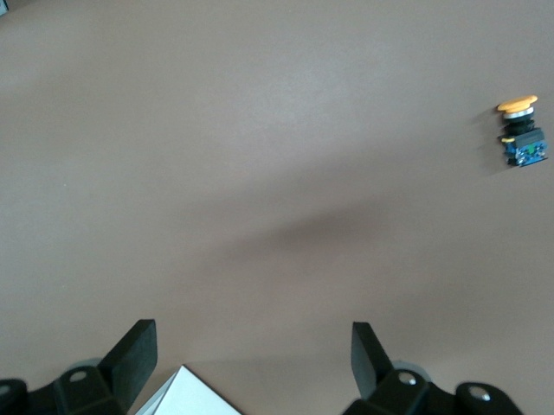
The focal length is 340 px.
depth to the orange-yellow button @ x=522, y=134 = 400 millimetres
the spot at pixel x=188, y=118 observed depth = 458 millimetres
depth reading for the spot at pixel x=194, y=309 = 522 millimetres
